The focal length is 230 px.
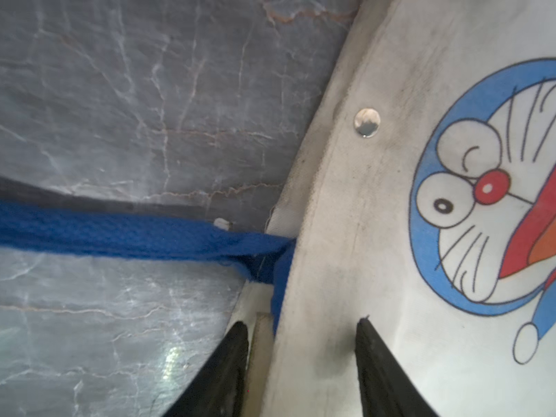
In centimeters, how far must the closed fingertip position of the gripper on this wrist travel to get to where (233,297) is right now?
3.7

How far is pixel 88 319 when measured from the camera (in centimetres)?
10.4

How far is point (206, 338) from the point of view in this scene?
0.12 meters

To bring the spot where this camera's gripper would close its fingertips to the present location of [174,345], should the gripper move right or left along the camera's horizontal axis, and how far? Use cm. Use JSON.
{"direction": "left", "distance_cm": 5.8}

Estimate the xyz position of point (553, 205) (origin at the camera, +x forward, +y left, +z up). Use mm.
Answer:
(101, -133, 1)

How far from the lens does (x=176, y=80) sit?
0.268 ft

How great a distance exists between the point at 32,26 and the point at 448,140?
0.454 ft

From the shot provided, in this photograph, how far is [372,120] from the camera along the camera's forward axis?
0.08 meters

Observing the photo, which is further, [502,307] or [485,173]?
[502,307]

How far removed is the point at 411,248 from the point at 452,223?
0.02m

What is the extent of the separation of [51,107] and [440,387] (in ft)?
0.67

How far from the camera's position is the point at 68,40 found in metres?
0.07

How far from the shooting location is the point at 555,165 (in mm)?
95

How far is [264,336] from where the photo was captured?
3.32 inches

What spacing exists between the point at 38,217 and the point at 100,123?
35 millimetres

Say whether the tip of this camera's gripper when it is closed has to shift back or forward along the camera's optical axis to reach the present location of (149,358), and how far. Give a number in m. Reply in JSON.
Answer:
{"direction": "forward", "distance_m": 0.021}

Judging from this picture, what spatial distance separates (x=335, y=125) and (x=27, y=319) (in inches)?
5.23

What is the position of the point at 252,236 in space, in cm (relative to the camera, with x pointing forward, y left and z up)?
(9.6, 1.0, -1.0)

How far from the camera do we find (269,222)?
10.5 cm

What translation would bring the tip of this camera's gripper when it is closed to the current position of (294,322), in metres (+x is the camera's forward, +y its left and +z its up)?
(-0.015, 0.003, 0.013)

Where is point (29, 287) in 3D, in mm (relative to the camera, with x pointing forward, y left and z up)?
(94, 89, -26)

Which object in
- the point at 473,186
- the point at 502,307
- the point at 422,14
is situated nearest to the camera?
the point at 422,14

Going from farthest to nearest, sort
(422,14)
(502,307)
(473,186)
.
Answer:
(502,307), (473,186), (422,14)

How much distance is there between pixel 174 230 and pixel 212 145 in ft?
0.11

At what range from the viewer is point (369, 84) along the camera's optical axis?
0.08 meters

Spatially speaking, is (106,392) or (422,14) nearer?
(422,14)
